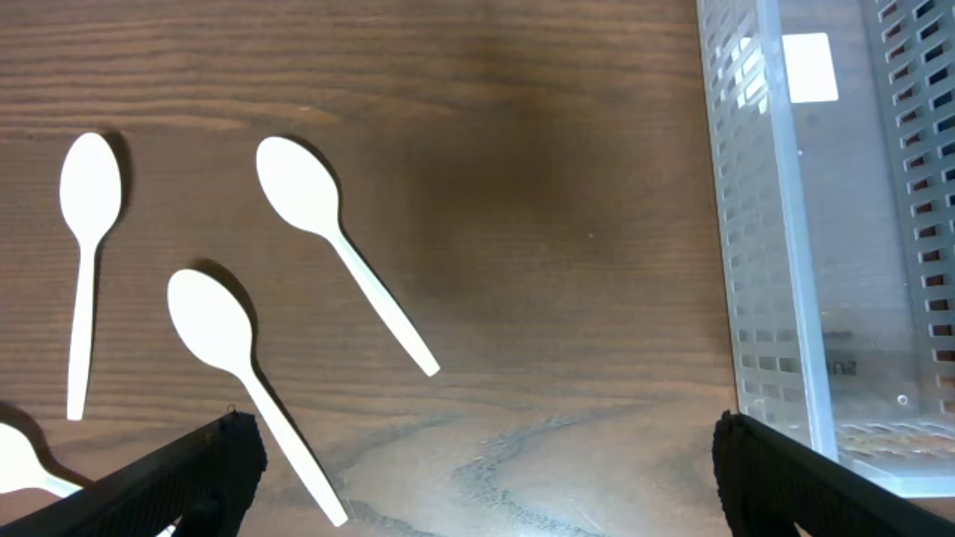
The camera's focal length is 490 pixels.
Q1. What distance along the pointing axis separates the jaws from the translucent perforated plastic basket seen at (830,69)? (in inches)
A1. 9.9 inches

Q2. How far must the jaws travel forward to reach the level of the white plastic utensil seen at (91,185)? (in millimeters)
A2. 216 millimeters

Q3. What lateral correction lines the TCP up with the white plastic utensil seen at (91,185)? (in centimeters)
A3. left: 24.0 centimeters

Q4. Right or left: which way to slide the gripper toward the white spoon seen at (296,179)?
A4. left

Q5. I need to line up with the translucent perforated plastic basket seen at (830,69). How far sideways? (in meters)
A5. right: 0.215 meters

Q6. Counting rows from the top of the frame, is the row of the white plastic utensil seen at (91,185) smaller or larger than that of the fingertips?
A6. smaller

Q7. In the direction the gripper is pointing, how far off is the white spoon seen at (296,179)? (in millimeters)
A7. 216 millimeters

